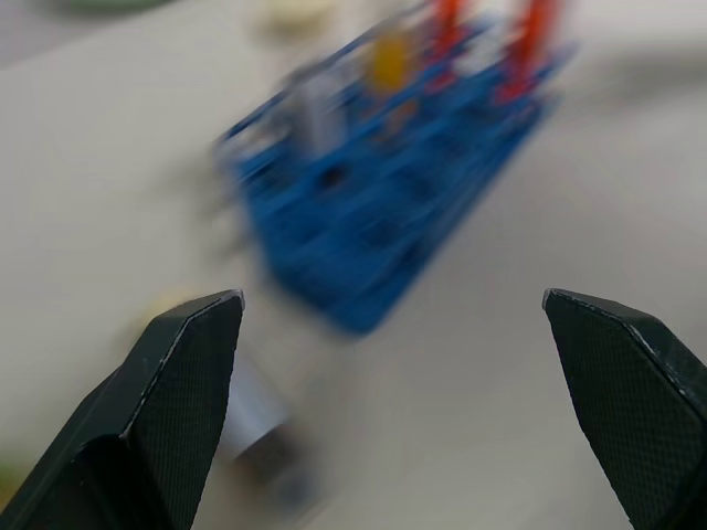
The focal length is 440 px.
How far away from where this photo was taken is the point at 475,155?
9.18 inches

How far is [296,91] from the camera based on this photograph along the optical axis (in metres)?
0.198

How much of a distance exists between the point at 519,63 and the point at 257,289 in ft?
0.687

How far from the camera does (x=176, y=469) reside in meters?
0.065

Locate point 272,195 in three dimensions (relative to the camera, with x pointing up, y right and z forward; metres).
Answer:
(0.034, -0.042, 0.218)

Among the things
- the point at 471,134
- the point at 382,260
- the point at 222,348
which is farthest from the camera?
the point at 471,134

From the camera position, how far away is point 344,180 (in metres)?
0.225

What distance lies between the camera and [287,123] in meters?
0.213

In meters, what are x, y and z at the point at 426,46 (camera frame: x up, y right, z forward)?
(0.146, 0.048, 0.291)

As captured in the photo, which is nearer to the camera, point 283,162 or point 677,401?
point 677,401

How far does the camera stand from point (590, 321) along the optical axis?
0.083 meters

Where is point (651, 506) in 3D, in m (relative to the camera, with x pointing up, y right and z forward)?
(-0.037, 0.045, 0.065)

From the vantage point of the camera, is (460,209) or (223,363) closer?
(223,363)

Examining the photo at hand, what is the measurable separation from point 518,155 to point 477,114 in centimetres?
5.9

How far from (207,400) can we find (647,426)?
0.238 feet

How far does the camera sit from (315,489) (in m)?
0.174

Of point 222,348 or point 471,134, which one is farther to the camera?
point 471,134

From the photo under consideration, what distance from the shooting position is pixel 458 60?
0.947ft

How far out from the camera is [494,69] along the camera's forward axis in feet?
0.917

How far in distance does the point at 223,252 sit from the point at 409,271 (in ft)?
0.353

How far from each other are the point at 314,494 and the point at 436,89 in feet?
0.764

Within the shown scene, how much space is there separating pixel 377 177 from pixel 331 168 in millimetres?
25

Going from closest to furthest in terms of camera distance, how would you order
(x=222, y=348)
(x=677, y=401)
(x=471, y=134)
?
(x=677, y=401) → (x=222, y=348) → (x=471, y=134)
